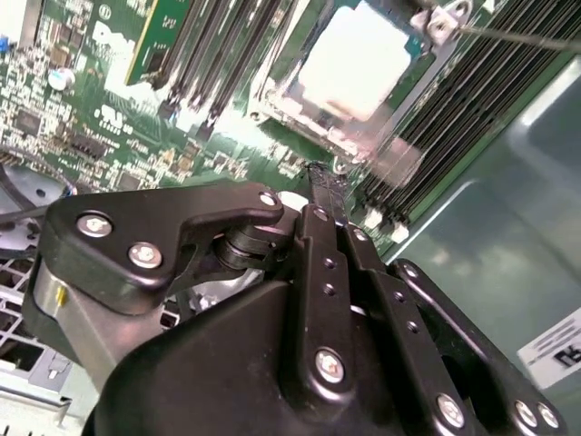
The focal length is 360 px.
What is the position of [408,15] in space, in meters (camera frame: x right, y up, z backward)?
(0.055, 0.091, -0.163)

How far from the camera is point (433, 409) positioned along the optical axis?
64 mm

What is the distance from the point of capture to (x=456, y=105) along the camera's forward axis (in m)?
0.19

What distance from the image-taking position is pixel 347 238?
0.397ft

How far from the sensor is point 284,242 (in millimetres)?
114

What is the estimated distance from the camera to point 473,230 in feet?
0.61

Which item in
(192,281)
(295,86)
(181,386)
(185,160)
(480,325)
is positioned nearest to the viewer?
(181,386)

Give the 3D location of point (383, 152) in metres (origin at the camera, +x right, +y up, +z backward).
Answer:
(0.052, 0.035, -0.199)

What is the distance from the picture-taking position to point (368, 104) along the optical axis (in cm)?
17.9

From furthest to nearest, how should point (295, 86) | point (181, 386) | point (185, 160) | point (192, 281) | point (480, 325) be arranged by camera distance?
point (185, 160), point (295, 86), point (480, 325), point (192, 281), point (181, 386)

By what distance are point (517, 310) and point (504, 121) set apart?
10.3 centimetres

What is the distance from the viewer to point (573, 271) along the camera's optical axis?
134mm

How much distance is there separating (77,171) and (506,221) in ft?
0.76

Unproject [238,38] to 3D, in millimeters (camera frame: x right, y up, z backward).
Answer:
(-24, 83, -167)

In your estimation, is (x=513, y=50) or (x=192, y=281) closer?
(x=192, y=281)

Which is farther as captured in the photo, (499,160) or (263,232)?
(499,160)

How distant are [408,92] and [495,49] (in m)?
0.04

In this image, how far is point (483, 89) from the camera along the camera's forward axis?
7.17 inches

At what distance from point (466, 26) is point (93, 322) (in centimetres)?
19.0

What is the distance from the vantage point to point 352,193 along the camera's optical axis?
0.706ft

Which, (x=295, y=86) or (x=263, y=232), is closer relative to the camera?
(x=263, y=232)

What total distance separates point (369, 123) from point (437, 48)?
0.05 m

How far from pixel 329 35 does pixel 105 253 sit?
0.14 meters
